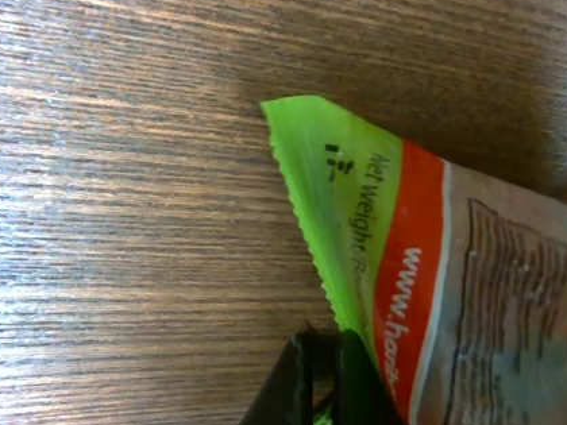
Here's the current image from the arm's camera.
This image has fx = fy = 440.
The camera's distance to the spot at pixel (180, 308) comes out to 9.0 cm.
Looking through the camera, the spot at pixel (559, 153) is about 9.3 cm away.
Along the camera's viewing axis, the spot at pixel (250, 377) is 9.9 cm out.
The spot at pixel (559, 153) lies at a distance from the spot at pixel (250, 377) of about 8.6 cm.
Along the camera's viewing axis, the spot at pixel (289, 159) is 8.1 cm out.
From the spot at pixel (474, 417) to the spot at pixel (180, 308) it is 7.0 cm.
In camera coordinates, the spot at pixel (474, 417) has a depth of 9.6 cm.
